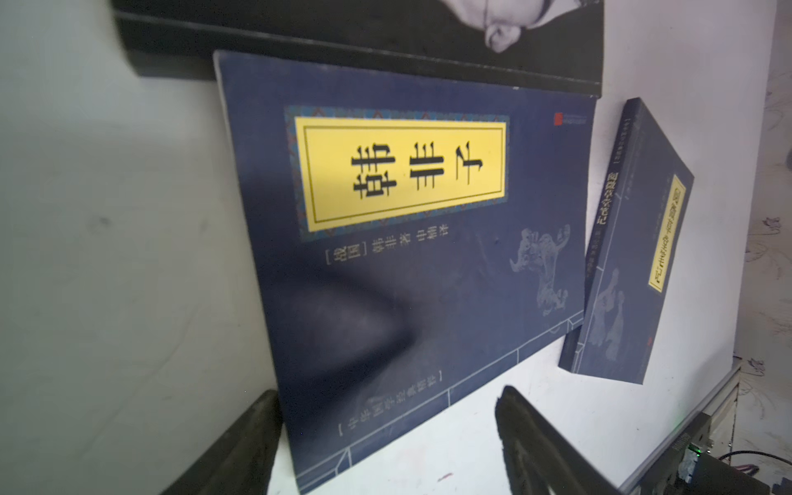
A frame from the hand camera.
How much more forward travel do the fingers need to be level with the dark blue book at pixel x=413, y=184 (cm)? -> 3.7
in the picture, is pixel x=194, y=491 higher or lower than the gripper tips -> lower
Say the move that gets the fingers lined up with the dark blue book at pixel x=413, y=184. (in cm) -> right by 0.8 and up by 6.1
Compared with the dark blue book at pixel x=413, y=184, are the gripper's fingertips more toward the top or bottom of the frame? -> bottom
